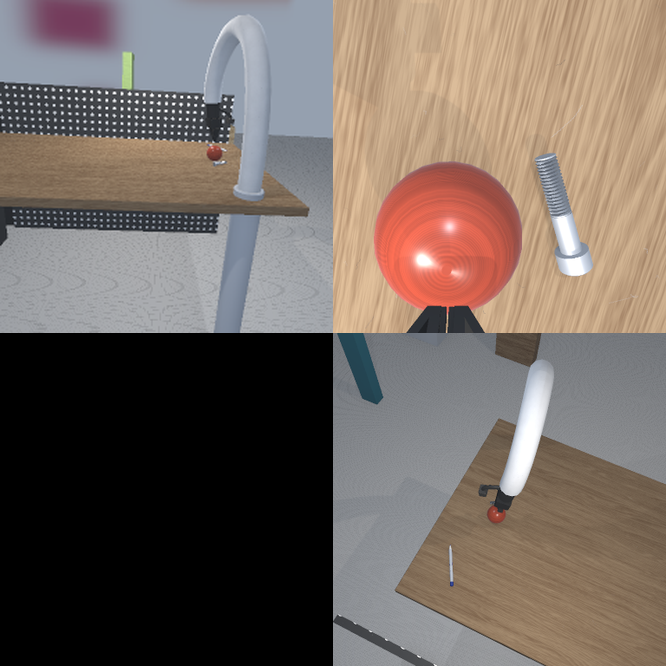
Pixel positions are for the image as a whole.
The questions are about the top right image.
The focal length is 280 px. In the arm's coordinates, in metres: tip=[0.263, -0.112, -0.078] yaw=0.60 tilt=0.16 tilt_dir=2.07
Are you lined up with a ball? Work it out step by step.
Ball: pixel (448, 237)
Going straight down, the gripper lands at: (449, 281)
Error right in the image ≈ -0.001 m
Error up in the image ≈ 0.015 m
Image right, in the arm's axes = (cos(yaw), sin(yaw)) = (cos(0.60), sin(0.60)) = (0.825, 0.565)
Image up, in the arm's axes = (-sin(yaw), cos(yaw)) = (-0.565, 0.825)
Move = error right · image right + error up · image up = -0.001 · (0.825, 0.565) + 0.015 · (-0.565, 0.825) = (-0.009, 0.012) m
Goal = tip + move = (0.263, -0.112) + (-0.009, 0.012) = (0.254, -0.100) m
Distance to move = √((-0.009)² + 0.012²) = 0.015 m
Lined up (within 0.02 m)? 0.015 < 0.02, so yes
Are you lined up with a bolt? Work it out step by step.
Bolt: pixel (563, 219)
Going straight down, the gripper lands at: (449, 281)
Error right in the image ≈ 0.059 m
Error up in the image ≈ 0.005 m
Image right, in the arm's axes = (cos(yaw), sin(yaw)) = (cos(0.60), sin(0.60)) = (0.825, 0.565)
Image up, in the arm's axes = (-sin(yaw), cos(yaw)) = (-0.565, 0.825)
Move = error right · image right + error up · image up = 0.059 · (0.825, 0.565) + 0.005 · (-0.565, 0.825) = (0.046, 0.037) m
Goal = tip + move = (0.263, -0.112) + (0.046, 0.037) = (0.309, -0.075) m
Distance to move = √(0.046² + 0.037²) = 0.059 m
Lined up (within 0.02 m)? 0.059 ≥ 0.02, so no
